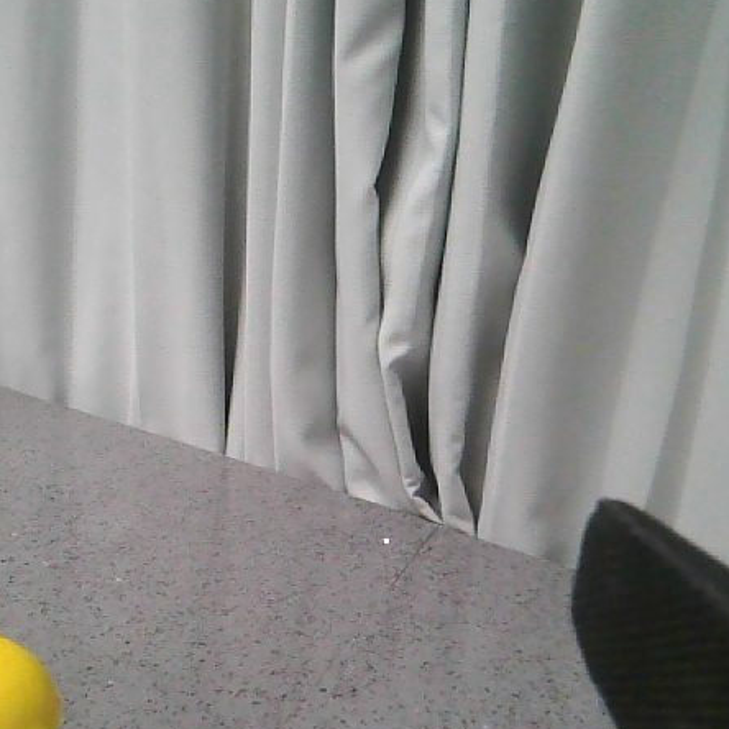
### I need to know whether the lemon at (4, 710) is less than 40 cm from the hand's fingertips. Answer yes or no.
Yes.

